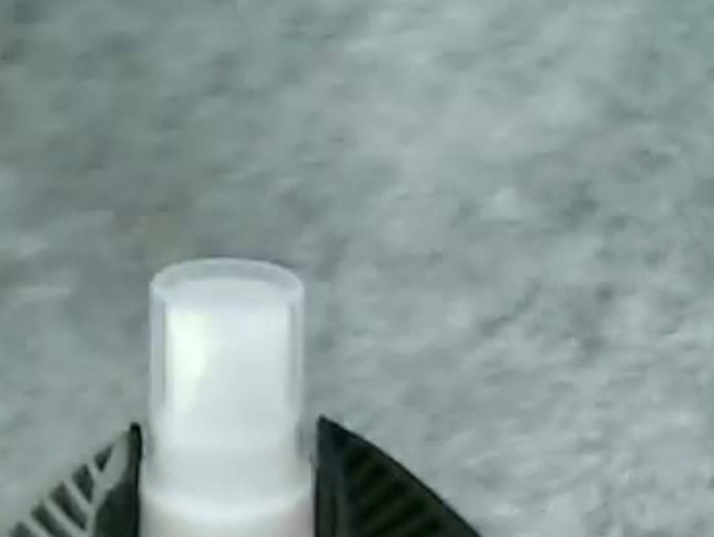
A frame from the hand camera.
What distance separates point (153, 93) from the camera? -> Point (153, 93) is at a depth of 13 cm.
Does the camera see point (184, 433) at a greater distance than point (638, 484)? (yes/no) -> no
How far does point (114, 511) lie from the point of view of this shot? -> Relative to the camera, point (114, 511) sits at a depth of 11 cm.
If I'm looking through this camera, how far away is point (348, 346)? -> Point (348, 346) has a depth from the camera of 15 cm.
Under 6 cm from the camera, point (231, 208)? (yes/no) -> no
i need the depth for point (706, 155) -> Point (706, 155) lies at roughly 14 cm from the camera.
